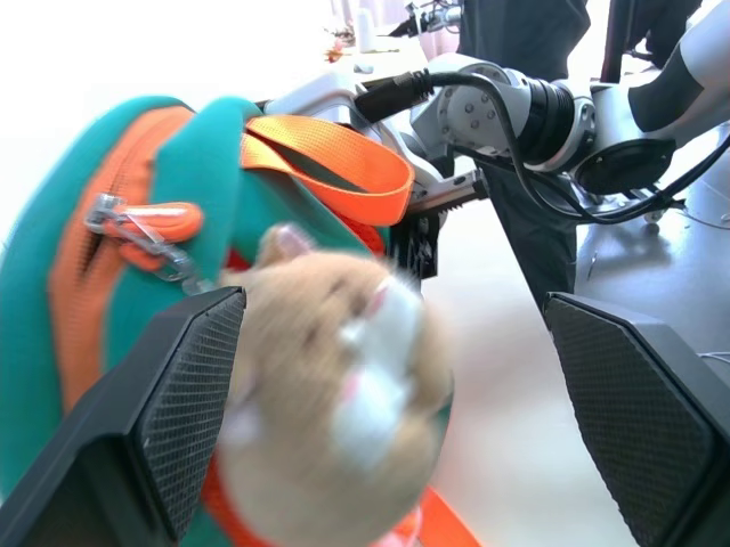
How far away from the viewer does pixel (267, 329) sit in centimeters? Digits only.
11.3

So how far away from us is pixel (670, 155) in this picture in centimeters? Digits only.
31.7

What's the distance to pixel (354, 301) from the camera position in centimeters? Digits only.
12.2

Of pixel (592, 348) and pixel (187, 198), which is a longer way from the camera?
pixel (187, 198)

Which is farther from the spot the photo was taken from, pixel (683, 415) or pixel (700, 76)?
pixel (700, 76)

